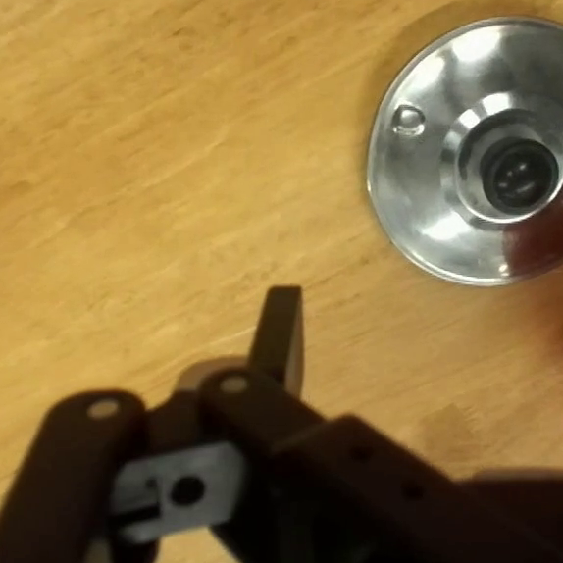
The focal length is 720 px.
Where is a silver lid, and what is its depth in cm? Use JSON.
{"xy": [501, 146], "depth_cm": 22.7}
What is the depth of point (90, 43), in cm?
22.0
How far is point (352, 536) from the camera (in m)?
0.083
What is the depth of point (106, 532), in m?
0.086
